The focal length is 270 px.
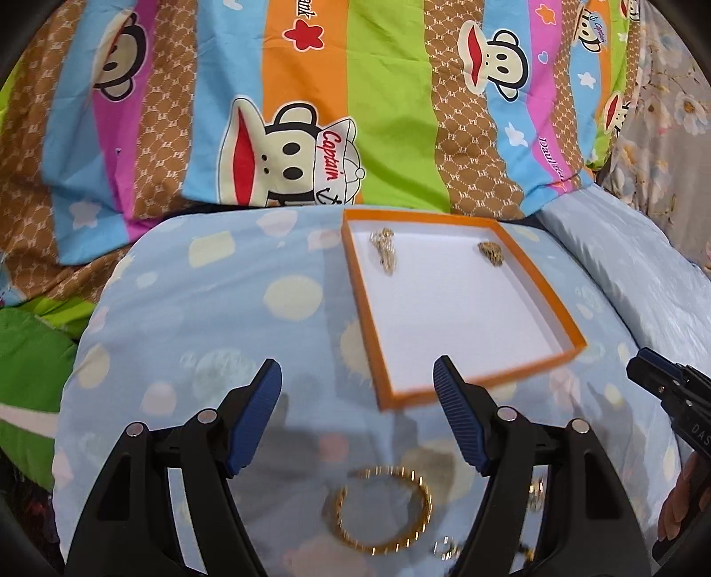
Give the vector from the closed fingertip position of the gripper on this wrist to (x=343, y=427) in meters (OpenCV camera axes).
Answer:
(-0.007, 0.055, 0.030)

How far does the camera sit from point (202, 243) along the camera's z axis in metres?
0.261

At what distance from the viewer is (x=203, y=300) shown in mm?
213

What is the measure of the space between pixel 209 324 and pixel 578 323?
0.391 m

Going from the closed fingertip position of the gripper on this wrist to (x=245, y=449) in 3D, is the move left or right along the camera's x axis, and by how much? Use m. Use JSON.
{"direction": "left", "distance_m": 0.035}

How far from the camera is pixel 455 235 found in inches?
12.96

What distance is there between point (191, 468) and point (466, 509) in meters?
0.166

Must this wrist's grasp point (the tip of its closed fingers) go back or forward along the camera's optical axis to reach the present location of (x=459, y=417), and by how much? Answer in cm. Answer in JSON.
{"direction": "back", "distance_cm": 4.5}

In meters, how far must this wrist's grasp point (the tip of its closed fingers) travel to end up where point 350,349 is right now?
0.074

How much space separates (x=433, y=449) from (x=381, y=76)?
48.5 cm

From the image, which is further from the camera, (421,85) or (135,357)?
(421,85)

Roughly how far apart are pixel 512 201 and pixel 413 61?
0.980 ft

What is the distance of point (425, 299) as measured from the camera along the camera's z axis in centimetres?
24.8

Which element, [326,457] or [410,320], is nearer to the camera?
[326,457]

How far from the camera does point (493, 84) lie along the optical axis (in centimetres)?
39.3

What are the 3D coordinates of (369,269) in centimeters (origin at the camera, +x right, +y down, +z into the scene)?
(1.3, -1.8, 26.6)

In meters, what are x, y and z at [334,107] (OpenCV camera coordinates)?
(-0.031, -0.268, 0.341)

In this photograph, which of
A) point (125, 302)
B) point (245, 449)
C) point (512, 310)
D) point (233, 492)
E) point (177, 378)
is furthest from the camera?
point (512, 310)

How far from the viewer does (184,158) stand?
0.318 m

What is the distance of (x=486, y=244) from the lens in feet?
1.018

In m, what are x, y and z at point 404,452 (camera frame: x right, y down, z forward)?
(0.031, 0.105, 0.151)

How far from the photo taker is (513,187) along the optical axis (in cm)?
38.8

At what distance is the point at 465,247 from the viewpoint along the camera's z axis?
0.318m

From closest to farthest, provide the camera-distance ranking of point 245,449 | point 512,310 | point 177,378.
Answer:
1. point 245,449
2. point 177,378
3. point 512,310

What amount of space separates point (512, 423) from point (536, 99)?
2.381 ft

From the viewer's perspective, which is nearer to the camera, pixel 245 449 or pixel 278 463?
pixel 245 449

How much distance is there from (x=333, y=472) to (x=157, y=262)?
0.263 meters
